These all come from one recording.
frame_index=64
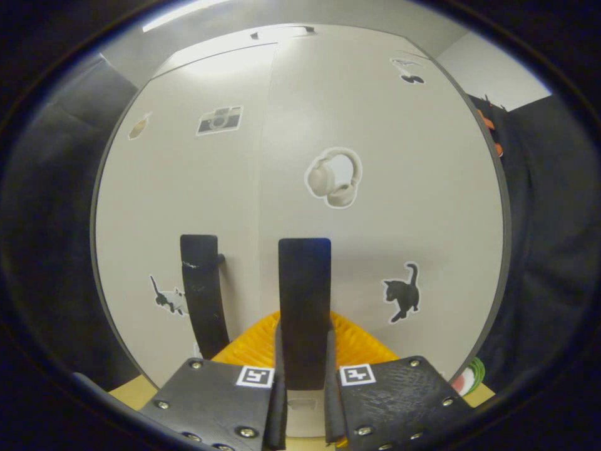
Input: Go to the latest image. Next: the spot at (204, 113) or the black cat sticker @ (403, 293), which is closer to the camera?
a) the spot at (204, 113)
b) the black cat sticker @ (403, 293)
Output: b)
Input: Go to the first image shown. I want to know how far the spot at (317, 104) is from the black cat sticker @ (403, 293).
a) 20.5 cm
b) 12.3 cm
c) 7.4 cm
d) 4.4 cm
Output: a)
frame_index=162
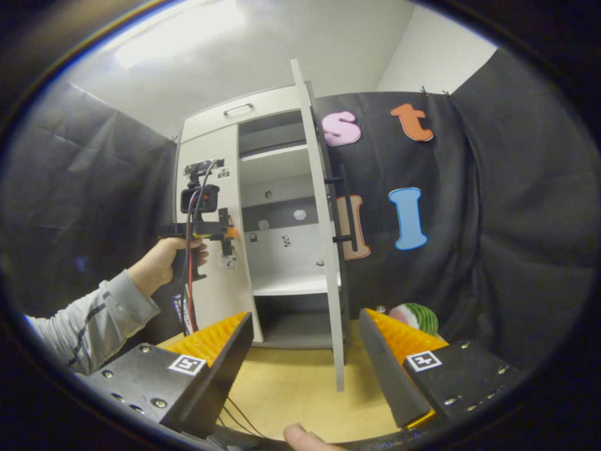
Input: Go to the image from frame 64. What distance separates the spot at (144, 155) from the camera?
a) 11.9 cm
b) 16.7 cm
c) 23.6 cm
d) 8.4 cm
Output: b)
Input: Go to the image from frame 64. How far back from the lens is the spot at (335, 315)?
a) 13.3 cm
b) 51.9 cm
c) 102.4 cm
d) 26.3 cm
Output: a)
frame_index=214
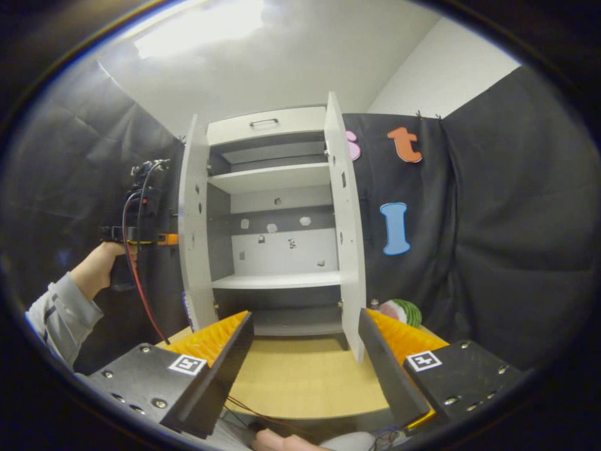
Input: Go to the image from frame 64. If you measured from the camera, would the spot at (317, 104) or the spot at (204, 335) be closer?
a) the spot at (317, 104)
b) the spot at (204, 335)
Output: b)
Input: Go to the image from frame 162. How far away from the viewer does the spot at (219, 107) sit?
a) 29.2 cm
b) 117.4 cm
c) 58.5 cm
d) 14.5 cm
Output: c)
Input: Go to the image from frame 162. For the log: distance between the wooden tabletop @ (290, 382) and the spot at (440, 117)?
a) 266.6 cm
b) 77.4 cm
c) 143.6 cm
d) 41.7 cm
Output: c)
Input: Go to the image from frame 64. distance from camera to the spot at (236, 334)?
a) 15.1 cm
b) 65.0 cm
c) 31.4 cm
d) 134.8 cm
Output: a)
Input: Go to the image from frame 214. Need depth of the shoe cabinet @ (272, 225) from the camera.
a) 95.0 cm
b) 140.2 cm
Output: a)
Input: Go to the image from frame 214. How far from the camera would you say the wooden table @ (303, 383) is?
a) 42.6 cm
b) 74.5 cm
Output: a)
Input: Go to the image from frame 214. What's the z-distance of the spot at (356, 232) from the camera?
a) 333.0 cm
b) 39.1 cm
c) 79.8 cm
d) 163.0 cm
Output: b)
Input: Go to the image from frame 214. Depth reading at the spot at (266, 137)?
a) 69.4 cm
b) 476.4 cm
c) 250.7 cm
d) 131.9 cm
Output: a)
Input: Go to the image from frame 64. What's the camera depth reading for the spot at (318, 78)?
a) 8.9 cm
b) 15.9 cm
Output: b)
